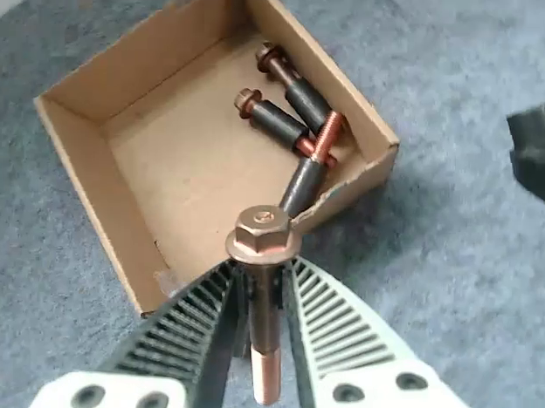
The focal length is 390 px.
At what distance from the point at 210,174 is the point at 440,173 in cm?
14.2

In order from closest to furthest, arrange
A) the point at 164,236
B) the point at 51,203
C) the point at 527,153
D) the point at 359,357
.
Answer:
the point at 359,357 → the point at 527,153 → the point at 164,236 → the point at 51,203

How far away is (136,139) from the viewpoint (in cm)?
27.7

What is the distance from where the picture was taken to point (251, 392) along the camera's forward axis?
22.2 cm

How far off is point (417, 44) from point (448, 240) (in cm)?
12.5

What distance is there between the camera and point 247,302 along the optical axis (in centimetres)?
12.6

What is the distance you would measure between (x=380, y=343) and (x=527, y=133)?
131 mm

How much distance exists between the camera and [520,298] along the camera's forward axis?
0.677ft

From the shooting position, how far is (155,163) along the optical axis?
0.270m

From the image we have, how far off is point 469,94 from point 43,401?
0.250 m

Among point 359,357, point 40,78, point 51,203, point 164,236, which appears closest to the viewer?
point 359,357

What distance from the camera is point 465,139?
231 mm

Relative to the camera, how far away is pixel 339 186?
186 mm

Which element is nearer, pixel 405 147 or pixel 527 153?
pixel 527 153

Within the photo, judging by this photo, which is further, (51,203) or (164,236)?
(51,203)

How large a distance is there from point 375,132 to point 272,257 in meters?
0.109

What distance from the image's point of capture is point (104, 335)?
0.816 ft

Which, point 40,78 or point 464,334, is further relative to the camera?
point 40,78

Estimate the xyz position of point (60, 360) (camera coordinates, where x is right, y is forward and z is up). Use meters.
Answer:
(-0.134, 0.250, -0.099)

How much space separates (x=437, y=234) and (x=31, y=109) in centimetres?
30.6

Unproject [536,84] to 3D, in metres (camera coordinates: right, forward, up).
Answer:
(0.154, 0.229, 0.070)

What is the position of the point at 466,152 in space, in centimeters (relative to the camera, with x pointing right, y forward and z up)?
(11.3, 22.9, 3.0)

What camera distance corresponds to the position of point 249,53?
0.274 metres
